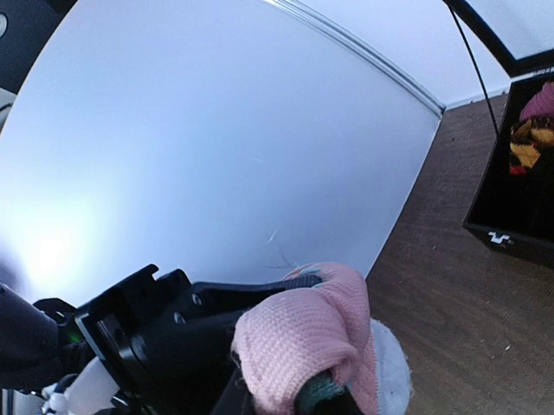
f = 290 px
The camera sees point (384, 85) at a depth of 0.641 m.
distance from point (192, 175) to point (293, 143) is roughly 0.220 m
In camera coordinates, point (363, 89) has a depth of 0.631 m.
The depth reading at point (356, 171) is 0.638 m.
